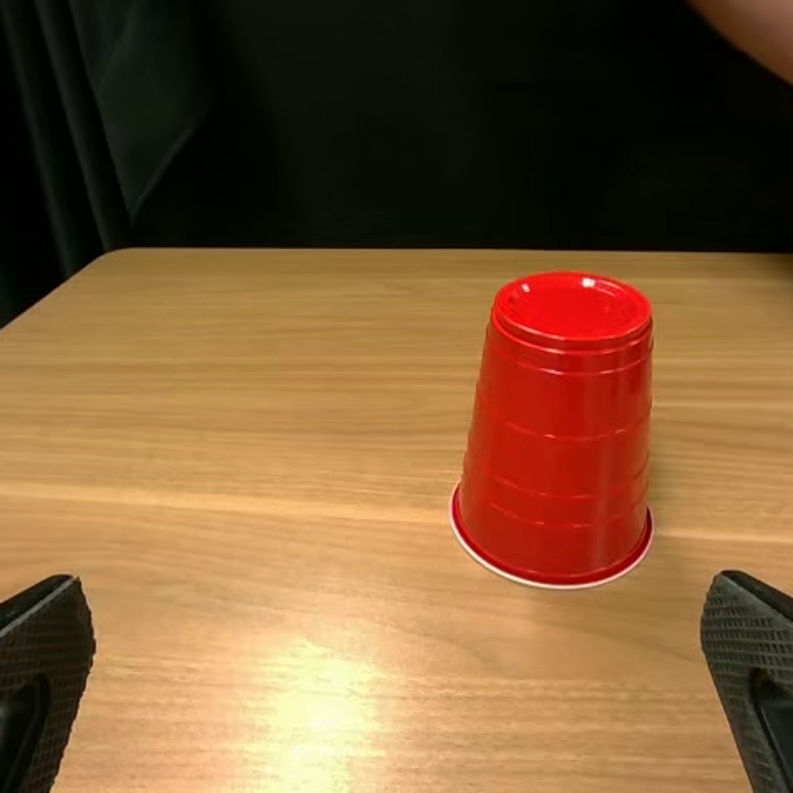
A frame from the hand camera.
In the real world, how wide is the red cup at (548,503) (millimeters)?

Just about 70 millimeters.

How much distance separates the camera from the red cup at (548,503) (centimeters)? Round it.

Somewhere near 26 centimeters.

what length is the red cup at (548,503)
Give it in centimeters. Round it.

around 13 centimeters

